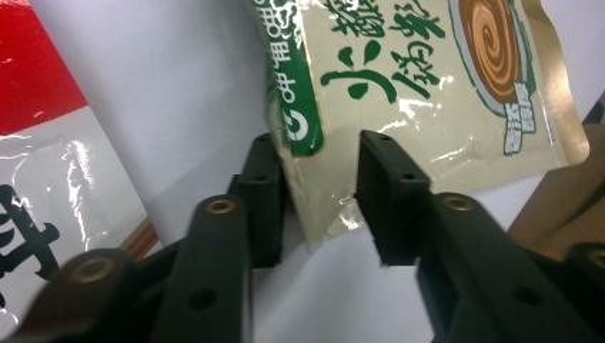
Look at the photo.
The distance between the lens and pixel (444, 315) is 64 mm.
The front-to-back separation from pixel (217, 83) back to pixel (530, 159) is 39 mm.
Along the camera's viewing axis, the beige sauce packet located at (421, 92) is 119 mm out.
